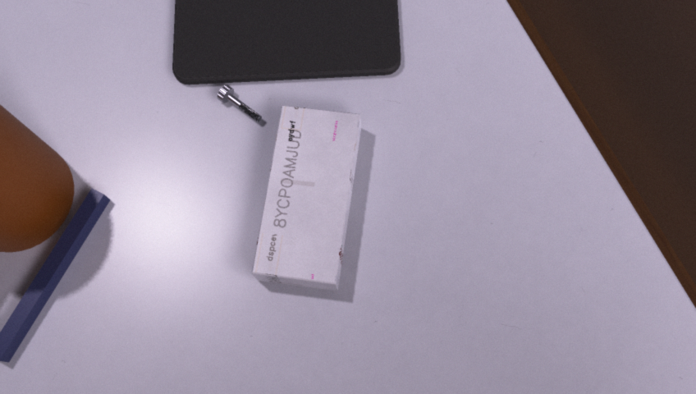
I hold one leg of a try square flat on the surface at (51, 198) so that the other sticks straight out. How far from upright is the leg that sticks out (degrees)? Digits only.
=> 90
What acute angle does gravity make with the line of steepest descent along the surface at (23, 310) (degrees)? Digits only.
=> 90
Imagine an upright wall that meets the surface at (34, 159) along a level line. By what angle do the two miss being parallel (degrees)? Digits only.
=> 0
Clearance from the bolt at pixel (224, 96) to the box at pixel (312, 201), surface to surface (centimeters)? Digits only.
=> 1.6
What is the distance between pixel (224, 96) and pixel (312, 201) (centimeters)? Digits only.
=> 10.2
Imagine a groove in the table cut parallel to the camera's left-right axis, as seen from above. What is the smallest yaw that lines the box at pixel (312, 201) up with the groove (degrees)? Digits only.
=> 82
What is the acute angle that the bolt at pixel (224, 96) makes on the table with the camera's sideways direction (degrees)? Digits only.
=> 38
